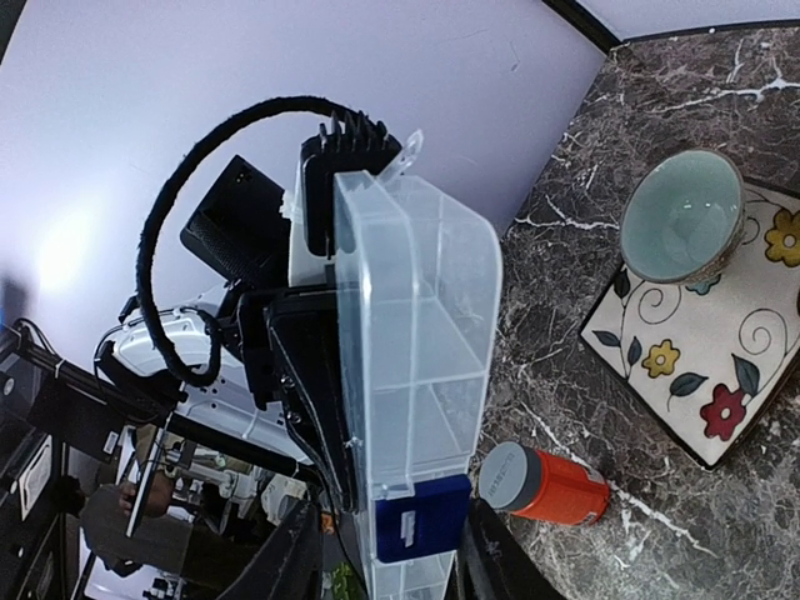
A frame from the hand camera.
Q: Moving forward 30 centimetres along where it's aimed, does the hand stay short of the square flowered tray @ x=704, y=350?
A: no
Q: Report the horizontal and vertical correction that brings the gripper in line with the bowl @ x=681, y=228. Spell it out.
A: twenty-four centimetres to the right / one centimetre up
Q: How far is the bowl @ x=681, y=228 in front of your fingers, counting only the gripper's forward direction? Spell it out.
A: twenty-three centimetres
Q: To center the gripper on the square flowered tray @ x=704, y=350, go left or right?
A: right
